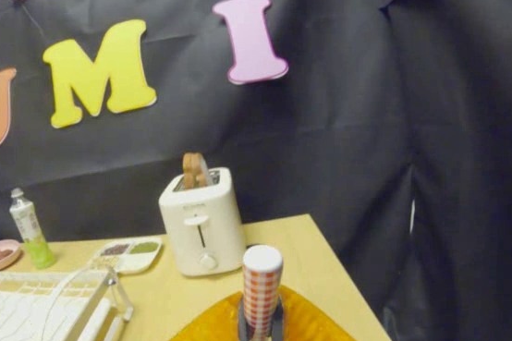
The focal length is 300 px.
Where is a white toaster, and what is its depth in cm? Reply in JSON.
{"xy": [201, 215], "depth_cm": 46.4}
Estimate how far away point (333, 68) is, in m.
0.789
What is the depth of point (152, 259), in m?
0.560
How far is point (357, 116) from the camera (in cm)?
80.9
